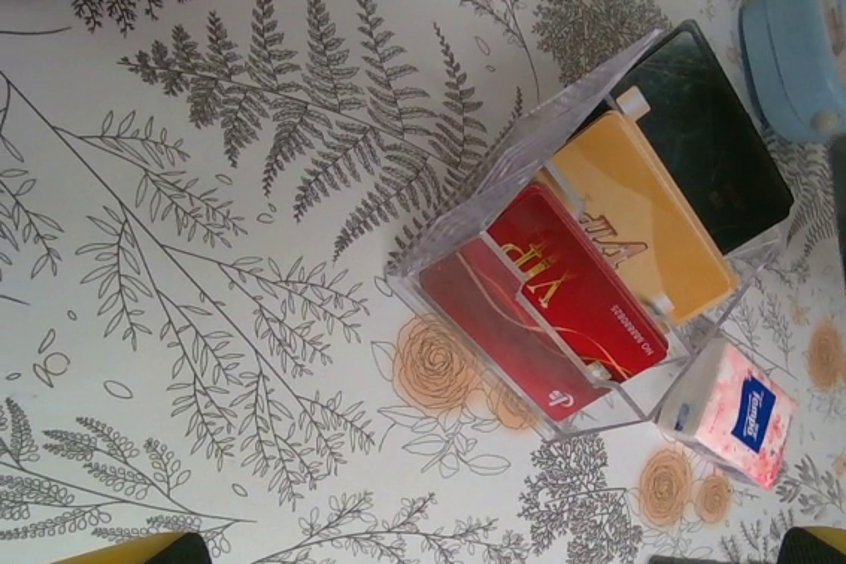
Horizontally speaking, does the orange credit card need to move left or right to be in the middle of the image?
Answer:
left
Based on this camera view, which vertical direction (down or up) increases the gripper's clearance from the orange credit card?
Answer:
down
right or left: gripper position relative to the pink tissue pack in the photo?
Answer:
left
